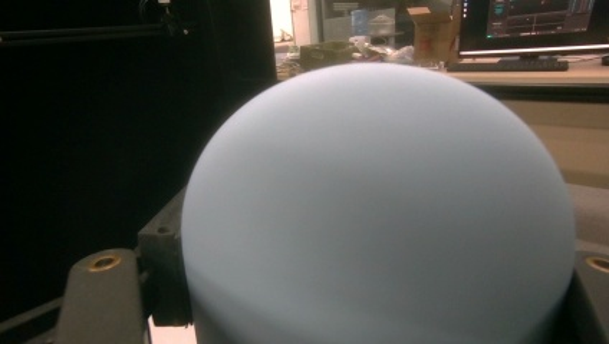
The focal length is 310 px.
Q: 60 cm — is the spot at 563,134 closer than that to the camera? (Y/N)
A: N
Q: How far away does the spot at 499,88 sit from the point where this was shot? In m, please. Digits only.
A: 0.826
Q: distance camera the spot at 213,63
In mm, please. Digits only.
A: 1276
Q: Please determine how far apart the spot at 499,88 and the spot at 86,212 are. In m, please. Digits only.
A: 1.338
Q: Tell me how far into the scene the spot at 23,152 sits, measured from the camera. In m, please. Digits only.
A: 0.894
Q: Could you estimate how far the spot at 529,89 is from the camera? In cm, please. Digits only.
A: 78.6
